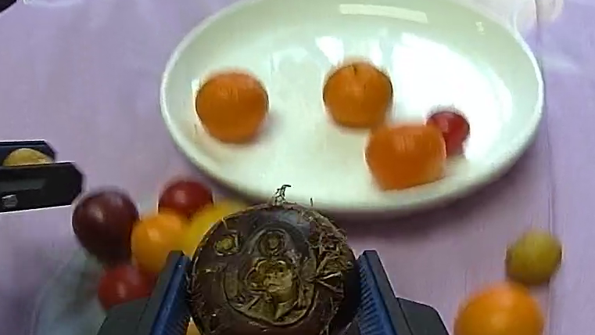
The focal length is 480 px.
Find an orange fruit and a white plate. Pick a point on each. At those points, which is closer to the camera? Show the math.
Orange fruit: pixel (404, 154), depth ≈ 23.9 cm
White plate: pixel (443, 52), depth ≈ 35.3 cm
Compare the depths: 23.9 < 35.3
Answer: orange fruit
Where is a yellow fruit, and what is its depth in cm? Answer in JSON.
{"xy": [535, 257], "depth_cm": 19.9}
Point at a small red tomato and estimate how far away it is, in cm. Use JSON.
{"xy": [452, 126], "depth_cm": 26.2}
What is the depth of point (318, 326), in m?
0.100
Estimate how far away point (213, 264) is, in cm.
10.9
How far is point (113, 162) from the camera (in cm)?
31.9
